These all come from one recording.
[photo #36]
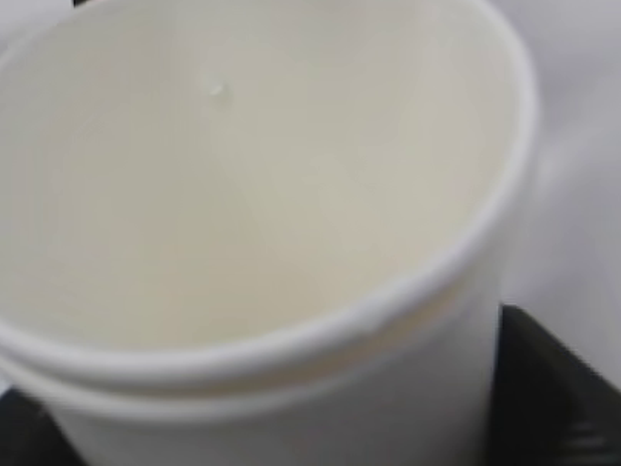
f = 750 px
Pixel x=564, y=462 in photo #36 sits nine centimetres from the camera.
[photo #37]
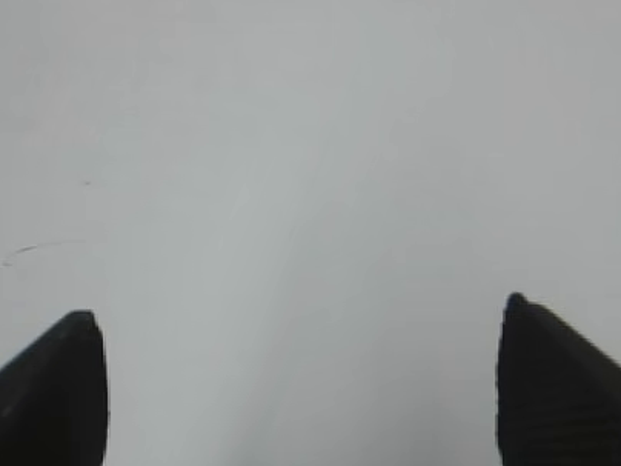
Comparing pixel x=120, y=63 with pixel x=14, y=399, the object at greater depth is pixel x=120, y=63.
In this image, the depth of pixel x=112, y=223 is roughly thirty-eight centimetres.
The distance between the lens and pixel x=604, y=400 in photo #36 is nine centimetres.
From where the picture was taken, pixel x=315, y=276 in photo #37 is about thirty-eight centimetres away.
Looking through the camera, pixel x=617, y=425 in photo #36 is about eight centimetres away.
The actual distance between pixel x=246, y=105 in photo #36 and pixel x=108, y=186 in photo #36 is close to three centimetres.
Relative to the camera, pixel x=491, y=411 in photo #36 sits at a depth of eleven centimetres.
